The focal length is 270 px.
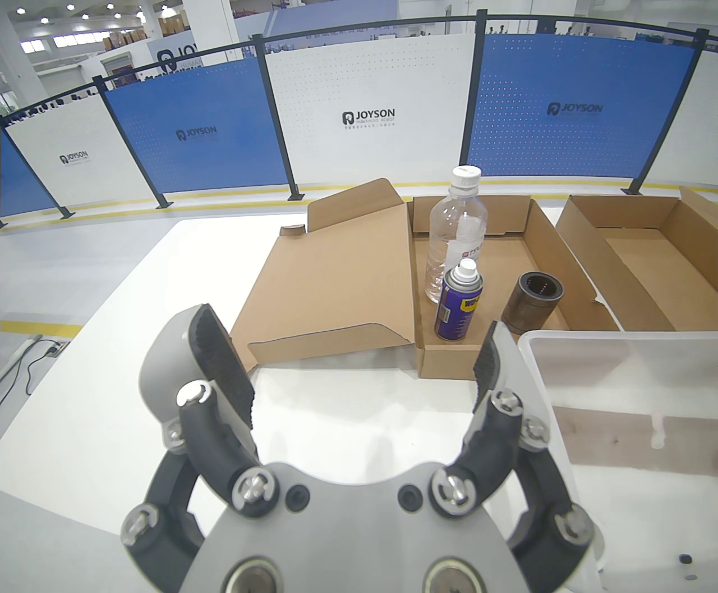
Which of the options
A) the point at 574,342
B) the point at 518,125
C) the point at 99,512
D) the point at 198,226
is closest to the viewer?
the point at 574,342

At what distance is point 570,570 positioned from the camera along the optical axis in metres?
0.052

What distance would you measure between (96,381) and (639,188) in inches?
134.63

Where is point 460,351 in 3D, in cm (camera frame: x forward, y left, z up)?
(27.4, -10.9, -4.4)

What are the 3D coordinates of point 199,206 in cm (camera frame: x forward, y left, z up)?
(264.8, 155.6, 102.1)

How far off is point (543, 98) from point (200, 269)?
249.3 cm

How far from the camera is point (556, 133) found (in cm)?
192.0

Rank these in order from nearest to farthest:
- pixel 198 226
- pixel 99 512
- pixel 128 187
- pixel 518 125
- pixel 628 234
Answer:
pixel 99 512 → pixel 628 234 → pixel 198 226 → pixel 518 125 → pixel 128 187

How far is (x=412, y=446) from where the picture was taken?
280 millimetres

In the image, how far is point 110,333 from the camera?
1.424 ft

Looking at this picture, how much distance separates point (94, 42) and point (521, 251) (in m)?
4.637

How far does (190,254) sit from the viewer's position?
22.26 inches

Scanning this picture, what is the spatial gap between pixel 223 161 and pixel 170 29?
151.6 centimetres

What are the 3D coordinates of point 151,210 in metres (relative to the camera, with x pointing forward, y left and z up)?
(2.719, 2.127, 1.017)

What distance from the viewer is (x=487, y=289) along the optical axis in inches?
16.18

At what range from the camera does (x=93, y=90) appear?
7.189 ft

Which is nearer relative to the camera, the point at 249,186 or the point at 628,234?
the point at 628,234

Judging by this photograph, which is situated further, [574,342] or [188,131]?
[188,131]

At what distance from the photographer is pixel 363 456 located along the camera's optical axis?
0.913ft

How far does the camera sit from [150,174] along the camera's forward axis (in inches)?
104.10

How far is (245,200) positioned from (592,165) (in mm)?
3042

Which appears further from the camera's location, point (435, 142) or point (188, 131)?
point (188, 131)

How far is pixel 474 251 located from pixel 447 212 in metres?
0.062
